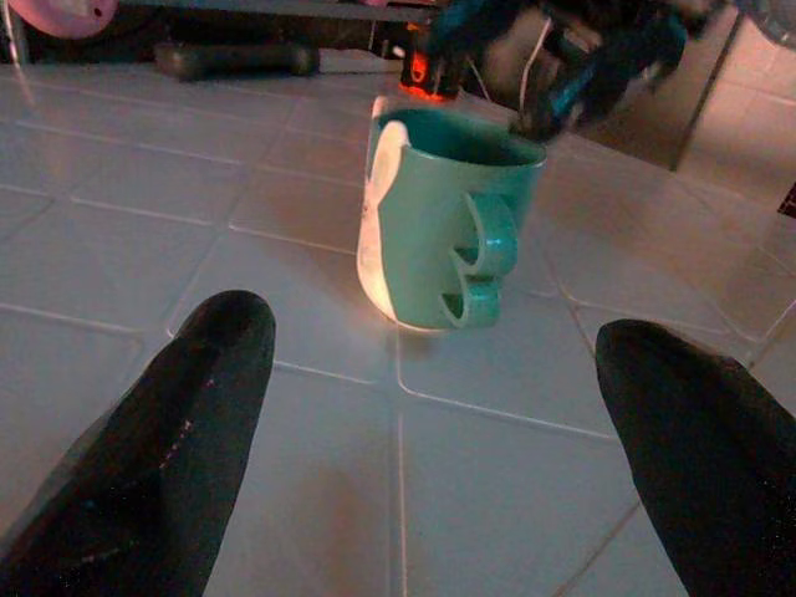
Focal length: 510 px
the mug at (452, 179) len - 114 mm
